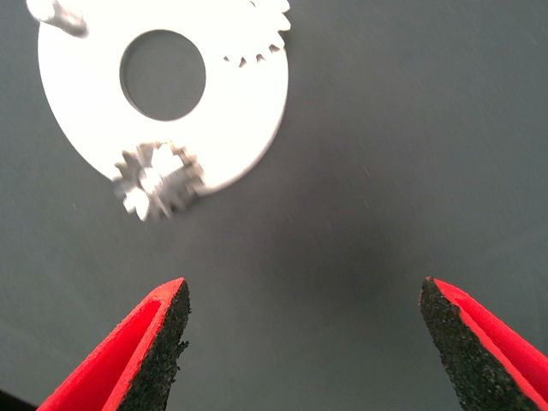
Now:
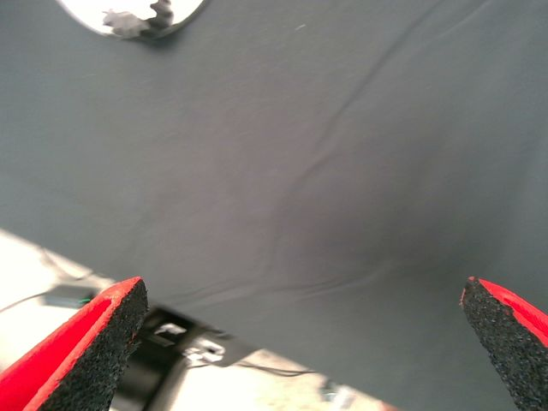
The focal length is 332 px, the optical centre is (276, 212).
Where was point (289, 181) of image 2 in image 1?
[281, 358]
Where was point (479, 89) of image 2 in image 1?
hidden
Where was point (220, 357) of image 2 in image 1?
hidden
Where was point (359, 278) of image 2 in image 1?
out of view
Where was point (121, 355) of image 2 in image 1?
on the gripper
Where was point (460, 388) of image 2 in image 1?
out of view
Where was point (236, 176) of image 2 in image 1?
[227, 344]
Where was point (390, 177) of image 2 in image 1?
[377, 371]
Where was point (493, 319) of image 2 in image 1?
on the gripper
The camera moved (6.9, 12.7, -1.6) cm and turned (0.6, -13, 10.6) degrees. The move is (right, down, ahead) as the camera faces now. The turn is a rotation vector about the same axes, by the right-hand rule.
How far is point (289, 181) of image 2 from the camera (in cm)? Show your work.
Match in image 1: (281, 358)
Lens distortion: small
Without the rotation = (281, 358) rotated by (-0.6, 13, -10.6) degrees = (387, 357)
Parallax in y = 357 − 181 = 176 px
Pixels from centre = 357 − 212 = 145 px
Depth = (focal length × move down − pixels from centre × move ahead) / parallax = (332 × 12.7 − 145 × (-1.6)) / 176 = (4216.4 − (-232)) / 176 = 4448.4 / 176 = 25.3 cm
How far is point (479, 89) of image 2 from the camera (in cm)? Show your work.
Match in image 1: hidden, so can't triangulate
Depth by eye ≈ 21.3 cm
